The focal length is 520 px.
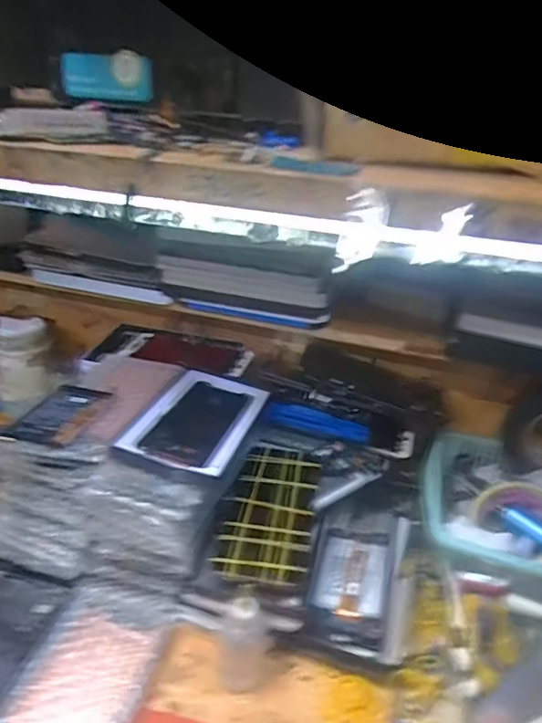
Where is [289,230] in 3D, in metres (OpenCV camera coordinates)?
(0.011, -0.077, 0.307)

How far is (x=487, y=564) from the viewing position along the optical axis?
485 mm

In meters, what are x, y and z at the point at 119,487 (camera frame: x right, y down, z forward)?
(-0.123, 0.103, 0.422)

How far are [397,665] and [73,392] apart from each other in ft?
1.24

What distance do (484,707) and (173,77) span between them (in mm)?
486

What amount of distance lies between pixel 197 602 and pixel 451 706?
0.22 m

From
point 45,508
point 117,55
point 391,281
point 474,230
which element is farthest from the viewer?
point 391,281

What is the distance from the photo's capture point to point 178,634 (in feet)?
1.50

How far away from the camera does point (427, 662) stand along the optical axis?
0.43 m

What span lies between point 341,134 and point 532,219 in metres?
0.11

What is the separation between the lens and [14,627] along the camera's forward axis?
430 millimetres

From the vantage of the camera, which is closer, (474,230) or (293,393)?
(474,230)

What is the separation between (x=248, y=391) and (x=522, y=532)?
0.31 metres

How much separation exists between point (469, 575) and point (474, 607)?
0.110 ft

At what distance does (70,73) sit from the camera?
1.105ft

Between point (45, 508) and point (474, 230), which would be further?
point (45, 508)

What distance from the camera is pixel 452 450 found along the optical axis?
2.009 ft

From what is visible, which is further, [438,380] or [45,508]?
[438,380]

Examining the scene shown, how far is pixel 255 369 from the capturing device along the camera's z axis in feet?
1.97

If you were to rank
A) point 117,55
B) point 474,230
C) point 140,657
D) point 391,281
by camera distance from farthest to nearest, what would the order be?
1. point 391,281
2. point 140,657
3. point 117,55
4. point 474,230

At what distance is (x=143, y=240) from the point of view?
51.4 centimetres

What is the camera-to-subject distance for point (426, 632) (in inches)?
18.33

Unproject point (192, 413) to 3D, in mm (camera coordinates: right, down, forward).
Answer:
(-76, 50, 500)
